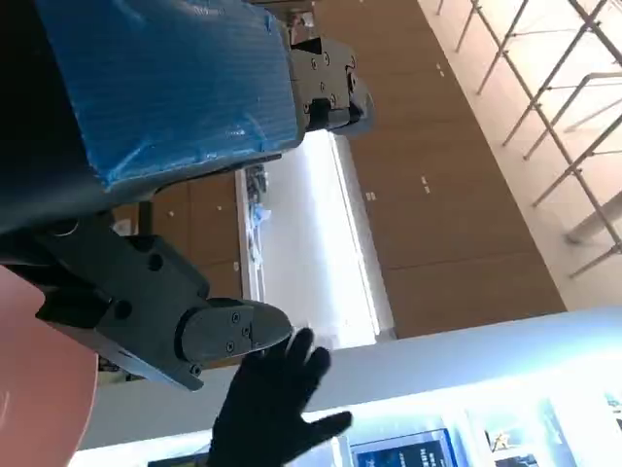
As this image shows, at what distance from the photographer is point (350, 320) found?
1980mm

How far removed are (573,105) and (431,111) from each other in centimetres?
124.8

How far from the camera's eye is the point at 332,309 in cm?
201.4

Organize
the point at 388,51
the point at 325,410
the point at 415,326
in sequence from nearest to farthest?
the point at 325,410 < the point at 415,326 < the point at 388,51

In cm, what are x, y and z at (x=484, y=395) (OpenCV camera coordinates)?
(53.1, 48.4, 114.7)

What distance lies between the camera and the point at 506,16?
312.5cm

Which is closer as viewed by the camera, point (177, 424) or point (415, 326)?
point (177, 424)

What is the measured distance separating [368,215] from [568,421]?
1215mm

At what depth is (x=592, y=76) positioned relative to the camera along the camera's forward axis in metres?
2.64

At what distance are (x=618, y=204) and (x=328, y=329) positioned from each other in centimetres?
187.6

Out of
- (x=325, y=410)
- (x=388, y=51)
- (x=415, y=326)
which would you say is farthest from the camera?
(x=388, y=51)

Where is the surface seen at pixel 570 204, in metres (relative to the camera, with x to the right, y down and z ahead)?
(1.766, -0.211, 2.561)

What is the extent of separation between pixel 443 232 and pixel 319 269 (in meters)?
0.69

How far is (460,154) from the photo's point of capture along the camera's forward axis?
219.4 cm

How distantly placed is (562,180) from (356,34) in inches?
69.12

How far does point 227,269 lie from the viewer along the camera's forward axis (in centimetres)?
185.2

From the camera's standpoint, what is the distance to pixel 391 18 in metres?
2.74

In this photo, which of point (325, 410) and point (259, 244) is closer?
point (325, 410)

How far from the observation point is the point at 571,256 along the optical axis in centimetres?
241.8

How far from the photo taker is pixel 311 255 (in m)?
2.15

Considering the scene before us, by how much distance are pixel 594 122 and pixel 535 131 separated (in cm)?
37.3

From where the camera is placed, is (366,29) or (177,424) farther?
(366,29)

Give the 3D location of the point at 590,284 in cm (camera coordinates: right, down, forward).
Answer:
(173.6, 30.0, 233.3)
